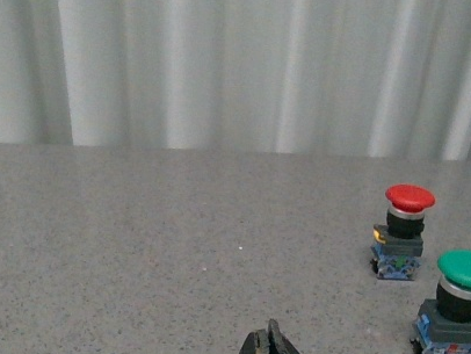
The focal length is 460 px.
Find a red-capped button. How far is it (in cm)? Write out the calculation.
Pixel: (410, 199)
Endpoints: (386, 190), (430, 205)
Apparent span = √((430 − 386)² + (205 − 190)²) = 46 px
Real span ≈ 3.6 cm
Distance = focal length × real span / apparent span = 460 × 3.6 / 46 = 36.0 cm
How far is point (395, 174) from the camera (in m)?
0.63
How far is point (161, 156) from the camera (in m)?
0.68
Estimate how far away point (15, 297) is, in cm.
36.6
